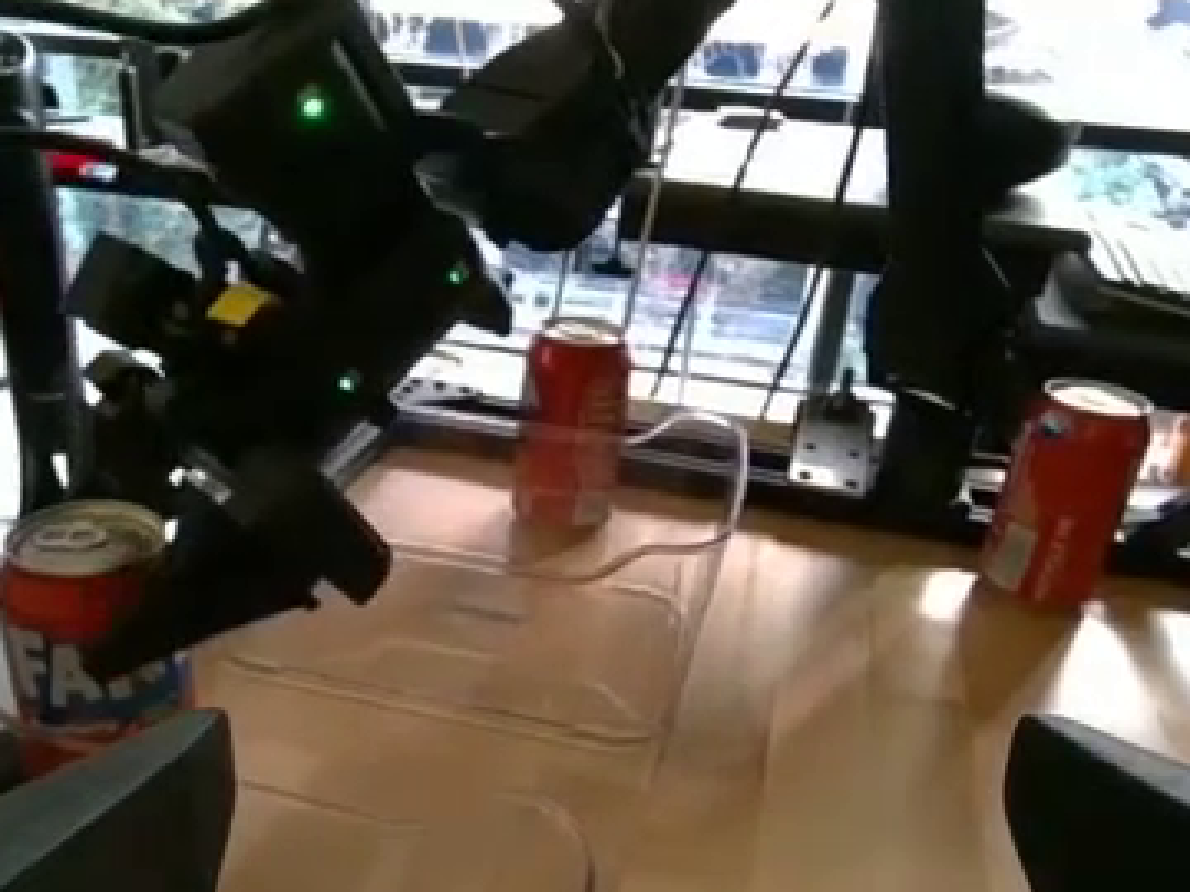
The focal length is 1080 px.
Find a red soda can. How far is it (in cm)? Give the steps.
Location: (573, 401)
Edges: (559, 527), (585, 317)
Span in pixels = sqrt((585 - 559)**2 + (527 - 317)**2) = 212 px
Physical span ~ 12.5 cm
Distance from the camera = focal length * physical span / span in pixels = 1080 * 12.5 / 212 = 63.7 cm
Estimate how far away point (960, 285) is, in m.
0.610
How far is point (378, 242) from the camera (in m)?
0.381
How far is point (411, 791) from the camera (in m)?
0.445
